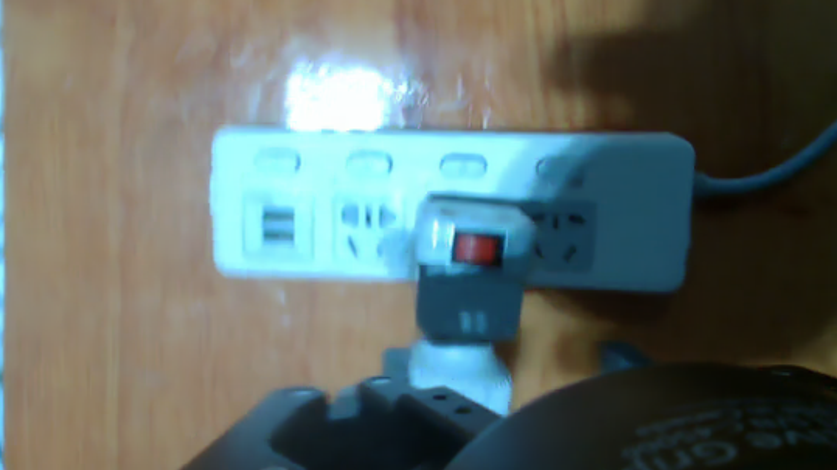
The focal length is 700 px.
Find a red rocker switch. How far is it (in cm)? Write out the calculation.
Location: (479, 247)
Edge pixels: (454, 249), (502, 249)
Size in pixels = 502 - 454 = 48 px
Real size ≈ 1.7 cm
Distance = focal length * real size / size in pixels = 700 * 1.7 / 48 = 24.8 cm
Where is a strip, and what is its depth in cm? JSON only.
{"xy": [340, 205], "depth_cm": 31.8}
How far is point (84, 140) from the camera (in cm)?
35.5
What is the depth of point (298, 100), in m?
0.343
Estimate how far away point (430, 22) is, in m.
0.333
